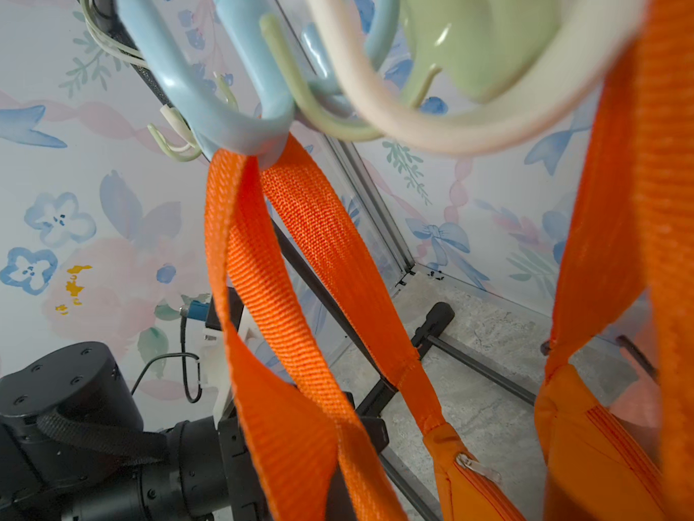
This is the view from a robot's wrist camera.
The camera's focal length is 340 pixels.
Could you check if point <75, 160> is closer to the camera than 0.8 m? yes
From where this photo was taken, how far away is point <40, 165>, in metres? 0.404 m
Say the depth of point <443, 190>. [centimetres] 53.0 cm
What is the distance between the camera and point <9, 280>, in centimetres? 41.4 cm
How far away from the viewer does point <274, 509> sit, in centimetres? 6.1 cm
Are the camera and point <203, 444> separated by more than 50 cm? no
